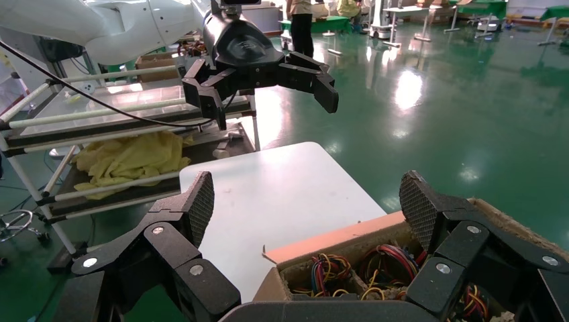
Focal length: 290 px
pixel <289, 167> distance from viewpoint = 41 inches
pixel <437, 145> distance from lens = 92 inches
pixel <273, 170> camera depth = 40 inches
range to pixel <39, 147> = 41 inches
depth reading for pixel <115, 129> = 45 inches
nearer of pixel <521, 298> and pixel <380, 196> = pixel <521, 298>
